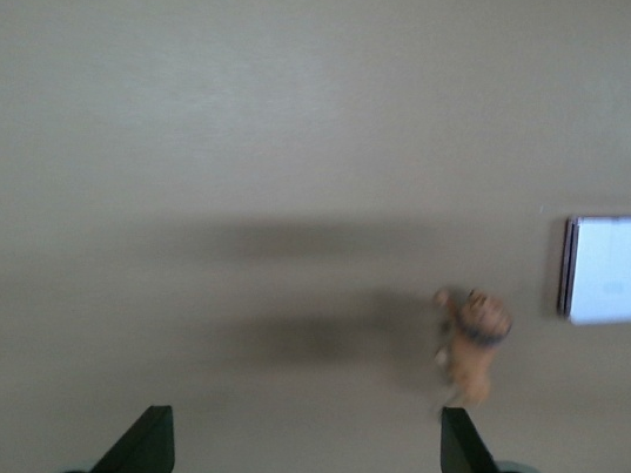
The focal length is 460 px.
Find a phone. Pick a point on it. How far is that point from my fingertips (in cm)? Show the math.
Where the fingertips would meet: pixel (308, 417), depth ≈ 16.4 cm
Phone: pixel (612, 267), depth ≈ 37.7 cm
Ahead = object depth - fingertip depth = 37.7 - 16.4 = 21.3 cm
Right of the fingertips ≈ 24.0 cm
Down from the fingertips ≈ -4.4 cm
Distance = sqrt(ahead^2 + right^2 + down^2) = sqrt(21.3^2 + 24.0^2 + (-4.4)^2) = 32.4 cm
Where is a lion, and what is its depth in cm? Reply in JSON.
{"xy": [471, 355], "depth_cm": 33.3}
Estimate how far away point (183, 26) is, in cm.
30.4
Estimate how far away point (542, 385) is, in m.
0.398
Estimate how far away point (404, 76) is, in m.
0.332
